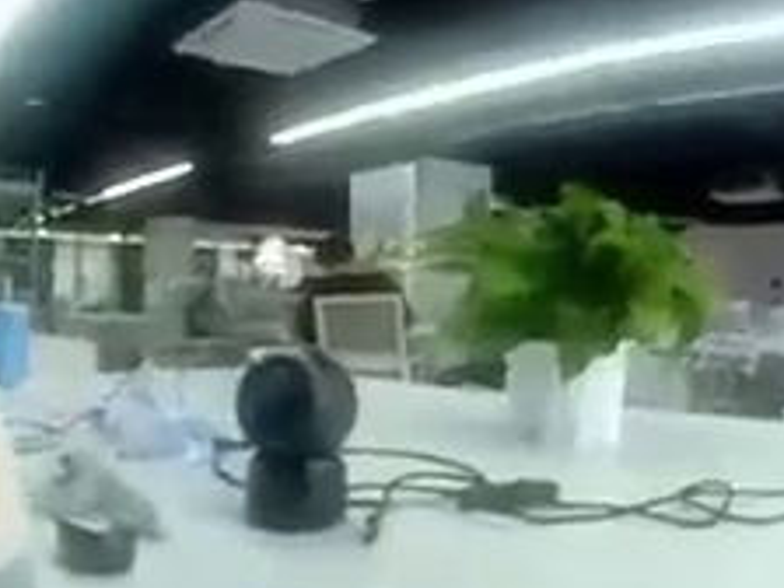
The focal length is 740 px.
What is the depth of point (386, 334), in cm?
372.3
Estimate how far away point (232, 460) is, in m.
0.720
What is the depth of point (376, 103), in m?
4.733
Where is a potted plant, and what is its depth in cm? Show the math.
Position in the image: (582, 274)
Edge pixels: (496, 359), (673, 228)
Size in the image = sqrt((673 - 496)**2 + (359 - 228)**2) = 220 px
Physical size ~ 26.0 cm
Depth = focal length * physical size / size in the image = 740 * 26.0 / 220 = 87.5 cm
